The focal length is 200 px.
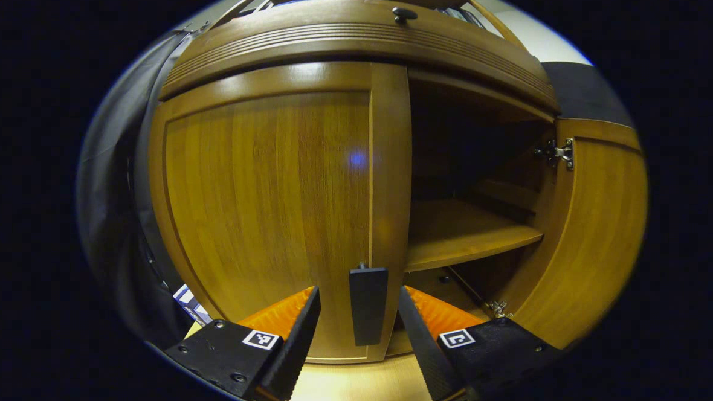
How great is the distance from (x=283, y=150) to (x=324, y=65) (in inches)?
3.38

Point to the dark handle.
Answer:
(368, 305)

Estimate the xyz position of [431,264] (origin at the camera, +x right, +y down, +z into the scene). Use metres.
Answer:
(0.073, 0.070, 0.168)

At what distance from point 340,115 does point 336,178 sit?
0.056 meters

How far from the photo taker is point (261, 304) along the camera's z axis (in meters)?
0.187

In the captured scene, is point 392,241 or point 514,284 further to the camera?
point 514,284

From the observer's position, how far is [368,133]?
5.49 inches

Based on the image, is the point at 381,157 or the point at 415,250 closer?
the point at 381,157

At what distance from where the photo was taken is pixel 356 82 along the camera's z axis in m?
0.124

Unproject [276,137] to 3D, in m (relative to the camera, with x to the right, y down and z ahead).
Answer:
(-0.063, -0.056, 0.135)

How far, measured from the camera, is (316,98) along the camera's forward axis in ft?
0.418

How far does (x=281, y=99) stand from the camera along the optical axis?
125mm

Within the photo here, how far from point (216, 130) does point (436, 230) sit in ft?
0.910

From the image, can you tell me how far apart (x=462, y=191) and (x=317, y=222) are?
412 mm

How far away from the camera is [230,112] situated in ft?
0.404

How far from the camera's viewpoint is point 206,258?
0.536ft

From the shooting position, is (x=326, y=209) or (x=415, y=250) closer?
(x=326, y=209)

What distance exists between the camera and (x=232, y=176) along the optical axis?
0.141m
